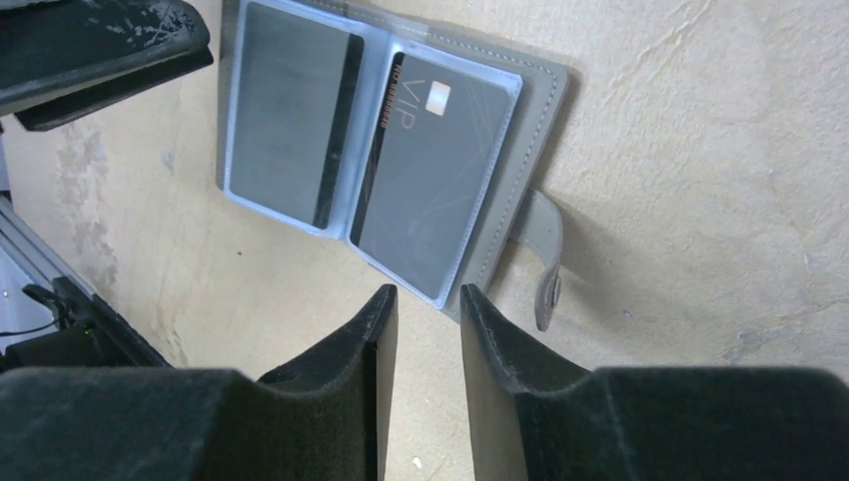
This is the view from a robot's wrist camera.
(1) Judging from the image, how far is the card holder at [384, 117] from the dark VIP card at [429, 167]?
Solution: 2.8 centimeters
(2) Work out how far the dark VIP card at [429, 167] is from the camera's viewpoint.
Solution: 17.5 centimeters
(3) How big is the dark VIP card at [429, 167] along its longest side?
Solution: 8.7 centimeters
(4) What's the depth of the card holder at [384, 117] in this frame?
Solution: 17.7 centimeters
